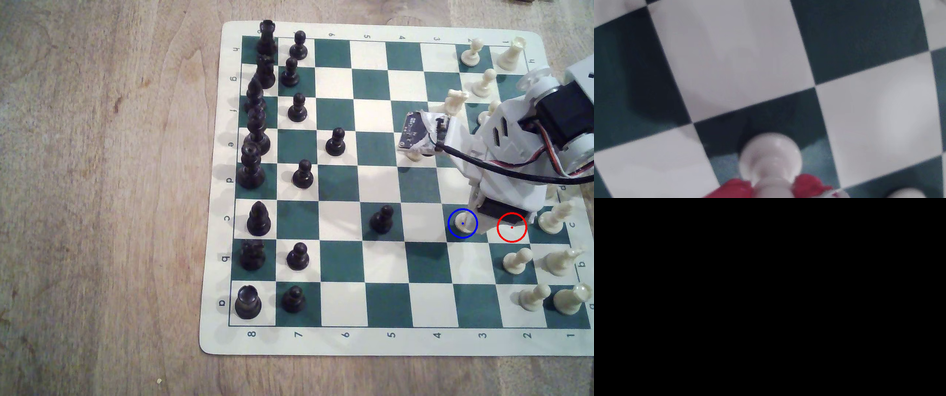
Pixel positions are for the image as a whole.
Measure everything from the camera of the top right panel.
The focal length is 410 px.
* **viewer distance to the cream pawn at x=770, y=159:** 11.4 cm
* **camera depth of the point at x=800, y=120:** 11.8 cm
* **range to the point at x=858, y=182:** 12.7 cm
